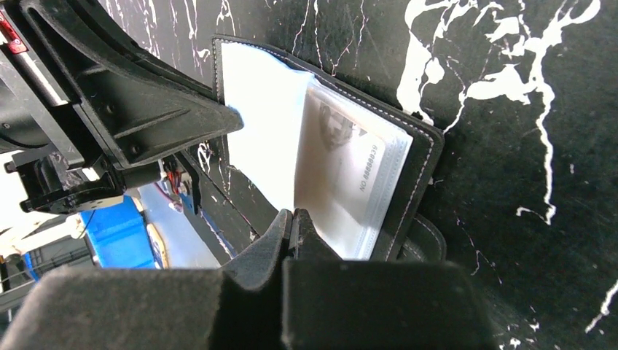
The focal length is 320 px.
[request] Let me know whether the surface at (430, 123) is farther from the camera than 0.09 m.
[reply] Yes
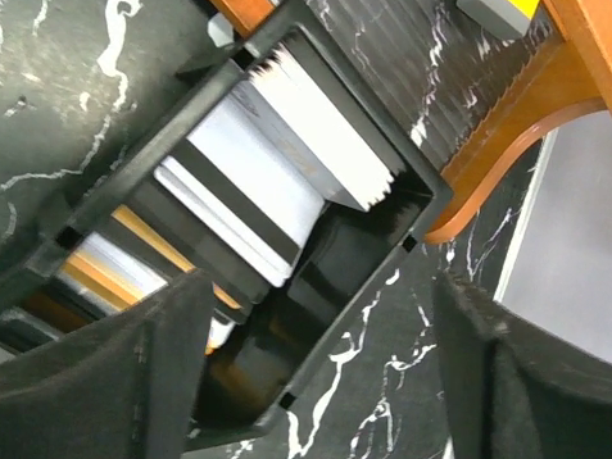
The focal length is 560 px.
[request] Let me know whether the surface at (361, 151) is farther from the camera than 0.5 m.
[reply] No
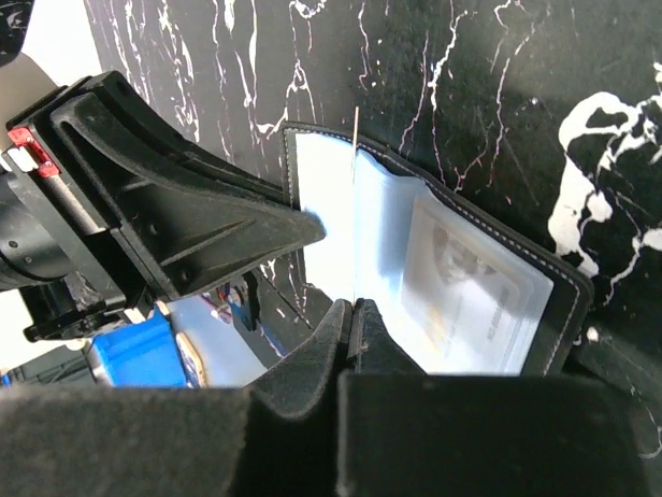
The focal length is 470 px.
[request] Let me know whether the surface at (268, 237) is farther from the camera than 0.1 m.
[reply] Yes
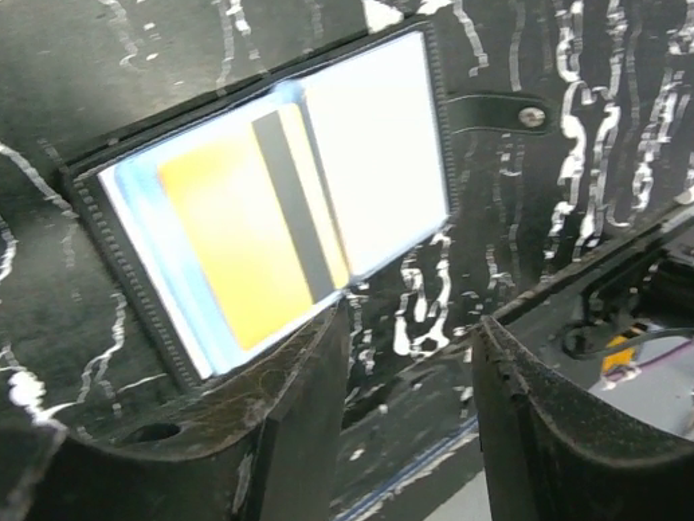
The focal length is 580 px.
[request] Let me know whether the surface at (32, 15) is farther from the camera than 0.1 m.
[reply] Yes
